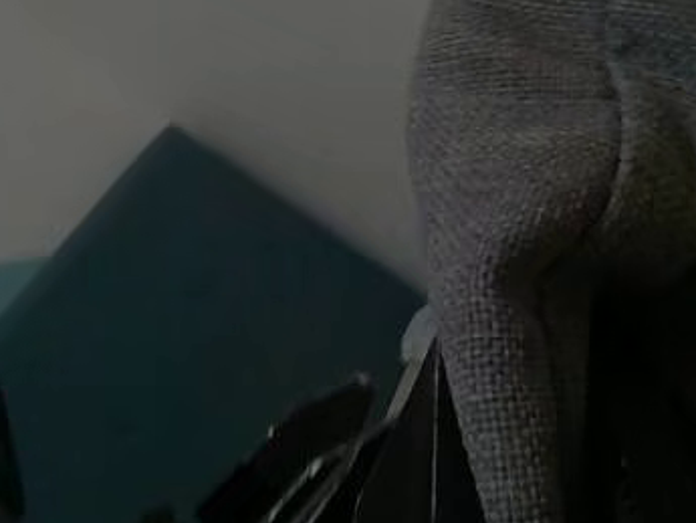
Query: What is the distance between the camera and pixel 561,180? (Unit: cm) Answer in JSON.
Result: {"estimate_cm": 7.1}
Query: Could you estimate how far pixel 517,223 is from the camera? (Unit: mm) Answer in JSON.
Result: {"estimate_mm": 70}
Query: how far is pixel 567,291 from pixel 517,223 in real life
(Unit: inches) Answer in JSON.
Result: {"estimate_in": 0.3}
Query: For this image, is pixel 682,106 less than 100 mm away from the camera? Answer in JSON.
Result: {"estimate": true}
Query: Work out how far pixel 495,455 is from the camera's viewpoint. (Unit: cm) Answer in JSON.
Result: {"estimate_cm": 6.7}
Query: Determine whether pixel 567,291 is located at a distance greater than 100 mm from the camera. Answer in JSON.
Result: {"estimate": false}
